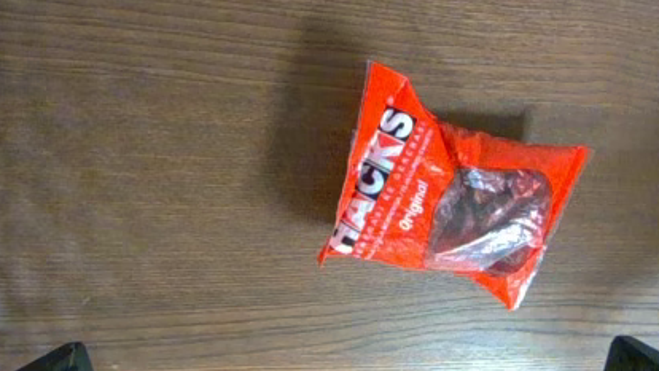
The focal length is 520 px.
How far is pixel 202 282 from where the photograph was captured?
0.322 meters

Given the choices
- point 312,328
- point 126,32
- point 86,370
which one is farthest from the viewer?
point 312,328

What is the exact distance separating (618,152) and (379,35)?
18.7cm

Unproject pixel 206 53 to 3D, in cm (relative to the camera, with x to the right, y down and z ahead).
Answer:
(-7.2, -7.8, 30.7)

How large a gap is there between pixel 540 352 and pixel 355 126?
20.9 centimetres

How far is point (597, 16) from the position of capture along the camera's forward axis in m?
0.336

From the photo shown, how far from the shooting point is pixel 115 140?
306 mm

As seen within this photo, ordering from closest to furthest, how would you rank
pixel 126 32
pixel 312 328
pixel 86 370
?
pixel 86 370 → pixel 126 32 → pixel 312 328

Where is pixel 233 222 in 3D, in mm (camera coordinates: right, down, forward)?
(-59, 22, 321)

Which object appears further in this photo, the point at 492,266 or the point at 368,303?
the point at 368,303

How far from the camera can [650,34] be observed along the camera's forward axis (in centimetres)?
34.3

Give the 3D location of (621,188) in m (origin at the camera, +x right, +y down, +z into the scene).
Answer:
(0.206, 0.002, 0.354)

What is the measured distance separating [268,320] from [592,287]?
230 millimetres

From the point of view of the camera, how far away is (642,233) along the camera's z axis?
360mm

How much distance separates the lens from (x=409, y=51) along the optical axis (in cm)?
32.3

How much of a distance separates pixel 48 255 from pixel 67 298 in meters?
0.028

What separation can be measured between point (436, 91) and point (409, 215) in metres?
0.087

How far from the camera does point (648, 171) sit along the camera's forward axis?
0.355 m

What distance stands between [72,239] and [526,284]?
0.277 metres

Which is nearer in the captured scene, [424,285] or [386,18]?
[386,18]

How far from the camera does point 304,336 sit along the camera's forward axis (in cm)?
33.5

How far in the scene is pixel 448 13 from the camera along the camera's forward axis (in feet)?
1.059
